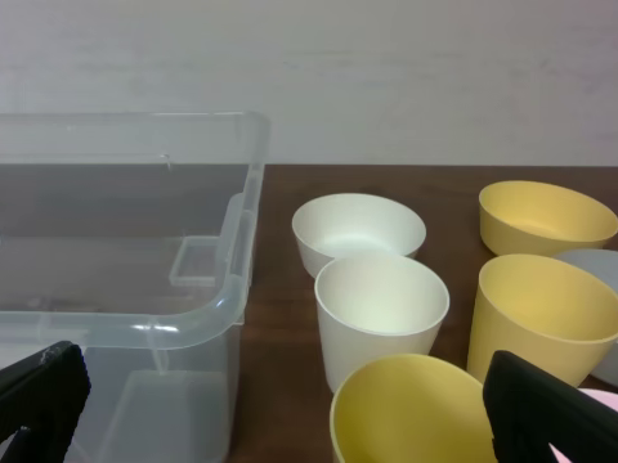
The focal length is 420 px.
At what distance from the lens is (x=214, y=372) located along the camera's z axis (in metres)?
0.183

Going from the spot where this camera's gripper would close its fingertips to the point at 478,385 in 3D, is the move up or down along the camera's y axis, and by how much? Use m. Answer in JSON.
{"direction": "down", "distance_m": 0.031}

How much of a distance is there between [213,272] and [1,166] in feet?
0.768

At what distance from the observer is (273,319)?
1.126 ft

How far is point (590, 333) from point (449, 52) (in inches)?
15.99

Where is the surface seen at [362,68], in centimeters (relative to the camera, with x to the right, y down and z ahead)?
(6.8, -21.0, 54.3)

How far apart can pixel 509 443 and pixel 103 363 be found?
0.470ft

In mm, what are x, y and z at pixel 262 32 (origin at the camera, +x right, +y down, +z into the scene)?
(-59, -247, 513)

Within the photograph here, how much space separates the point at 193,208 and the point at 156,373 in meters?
0.259

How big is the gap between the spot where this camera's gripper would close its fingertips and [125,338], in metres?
0.083

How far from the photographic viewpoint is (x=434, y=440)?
20.2cm

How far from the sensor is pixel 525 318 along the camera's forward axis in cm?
28.8

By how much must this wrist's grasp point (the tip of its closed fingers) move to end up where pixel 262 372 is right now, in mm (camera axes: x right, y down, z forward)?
(-27, 67, 204)

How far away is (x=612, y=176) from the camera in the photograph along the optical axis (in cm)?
59.2

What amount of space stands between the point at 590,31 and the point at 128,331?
626mm

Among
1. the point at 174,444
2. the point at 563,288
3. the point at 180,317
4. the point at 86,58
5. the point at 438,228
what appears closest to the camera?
the point at 180,317

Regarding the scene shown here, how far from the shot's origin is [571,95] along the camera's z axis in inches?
22.46

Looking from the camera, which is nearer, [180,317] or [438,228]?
[180,317]

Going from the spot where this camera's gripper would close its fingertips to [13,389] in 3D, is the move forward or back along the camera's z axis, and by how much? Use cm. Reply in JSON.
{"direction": "back", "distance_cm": 2.1}

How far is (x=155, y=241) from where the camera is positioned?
0.429 m

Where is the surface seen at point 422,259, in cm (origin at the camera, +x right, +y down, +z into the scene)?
(11.1, 2.7, 42.2)

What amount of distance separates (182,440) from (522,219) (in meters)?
0.416

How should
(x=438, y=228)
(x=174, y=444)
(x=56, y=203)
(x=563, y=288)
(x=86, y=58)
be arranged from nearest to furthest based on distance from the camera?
(x=174, y=444) → (x=563, y=288) → (x=56, y=203) → (x=438, y=228) → (x=86, y=58)

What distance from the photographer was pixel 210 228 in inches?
16.60

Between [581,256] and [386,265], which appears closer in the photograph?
[386,265]

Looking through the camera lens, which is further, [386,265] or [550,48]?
[550,48]

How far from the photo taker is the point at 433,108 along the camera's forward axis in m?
0.574
